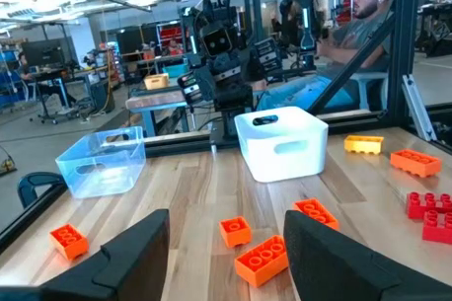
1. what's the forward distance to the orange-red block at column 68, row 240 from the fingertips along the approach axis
287 millimetres
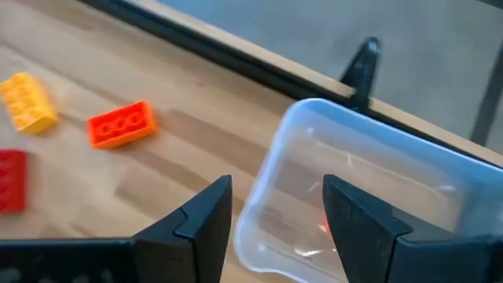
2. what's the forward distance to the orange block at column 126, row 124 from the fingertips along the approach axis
159 millimetres
